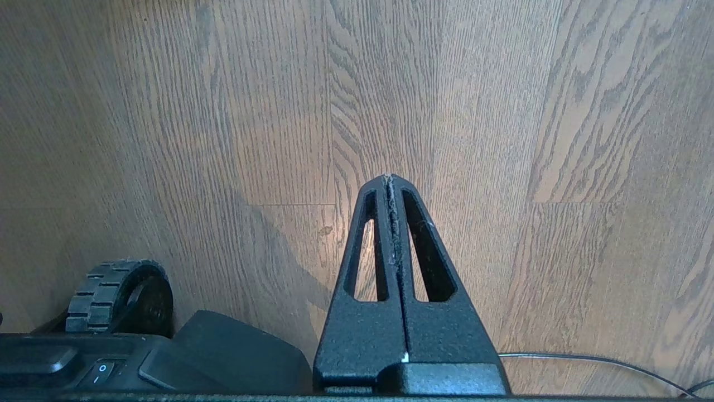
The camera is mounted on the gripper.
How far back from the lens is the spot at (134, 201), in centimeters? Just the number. 48.2
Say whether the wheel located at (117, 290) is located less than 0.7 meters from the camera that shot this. Yes
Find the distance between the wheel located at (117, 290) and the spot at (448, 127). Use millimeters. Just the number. 436
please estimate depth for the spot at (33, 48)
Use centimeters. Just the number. 40.5
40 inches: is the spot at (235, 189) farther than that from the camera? No
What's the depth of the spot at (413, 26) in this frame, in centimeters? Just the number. 38.2
